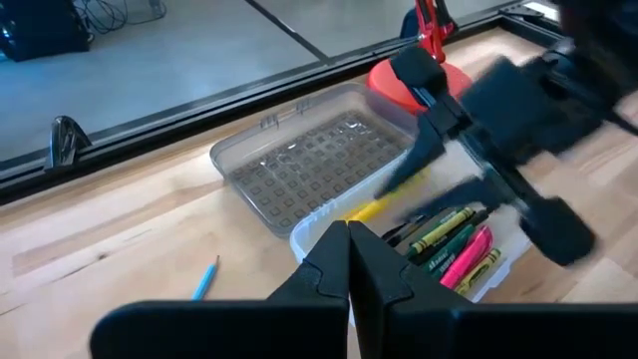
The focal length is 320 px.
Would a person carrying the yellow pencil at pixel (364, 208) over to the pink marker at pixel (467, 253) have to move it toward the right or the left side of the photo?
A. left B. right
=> B
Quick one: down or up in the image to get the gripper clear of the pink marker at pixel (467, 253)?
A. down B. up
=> B
